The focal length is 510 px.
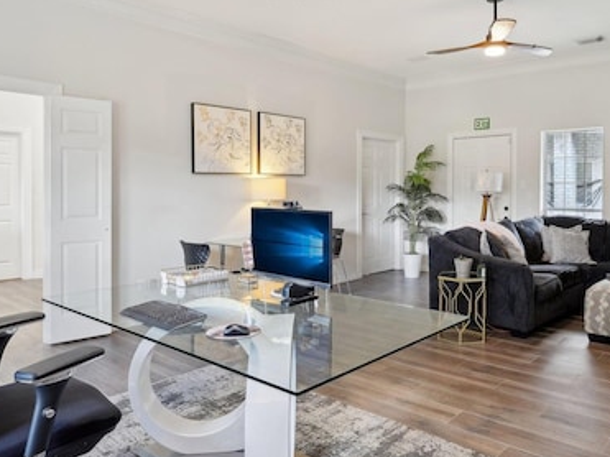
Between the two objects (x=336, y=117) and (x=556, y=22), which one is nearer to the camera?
(x=556, y=22)

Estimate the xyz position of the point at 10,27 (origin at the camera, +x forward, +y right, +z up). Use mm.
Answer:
(4031, -2164, 1515)

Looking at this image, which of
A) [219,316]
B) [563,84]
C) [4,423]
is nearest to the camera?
[4,423]

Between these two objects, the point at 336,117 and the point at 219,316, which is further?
the point at 336,117

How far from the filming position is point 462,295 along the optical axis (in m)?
4.43

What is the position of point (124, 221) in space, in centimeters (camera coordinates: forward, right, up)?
(475, -155, 8)

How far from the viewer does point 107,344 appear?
4402 mm

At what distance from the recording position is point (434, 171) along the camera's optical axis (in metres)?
7.37

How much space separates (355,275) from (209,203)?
2.46 meters

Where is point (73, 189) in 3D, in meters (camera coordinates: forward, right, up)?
(4.36, -1.82, 0.33)

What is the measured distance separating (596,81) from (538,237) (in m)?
2.03

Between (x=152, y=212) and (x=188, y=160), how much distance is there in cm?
61

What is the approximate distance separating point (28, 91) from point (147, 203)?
1.28 m

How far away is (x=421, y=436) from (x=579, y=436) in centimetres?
81

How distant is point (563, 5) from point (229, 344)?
4150 millimetres

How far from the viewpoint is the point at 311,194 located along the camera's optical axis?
20.8ft

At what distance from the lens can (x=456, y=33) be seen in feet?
16.8

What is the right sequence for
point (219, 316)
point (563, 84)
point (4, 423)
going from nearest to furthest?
1. point (4, 423)
2. point (219, 316)
3. point (563, 84)

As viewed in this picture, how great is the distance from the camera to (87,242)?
447cm

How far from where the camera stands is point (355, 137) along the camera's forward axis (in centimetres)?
682

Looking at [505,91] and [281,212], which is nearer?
[281,212]

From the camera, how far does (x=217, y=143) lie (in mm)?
5283

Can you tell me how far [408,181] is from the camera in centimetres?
723
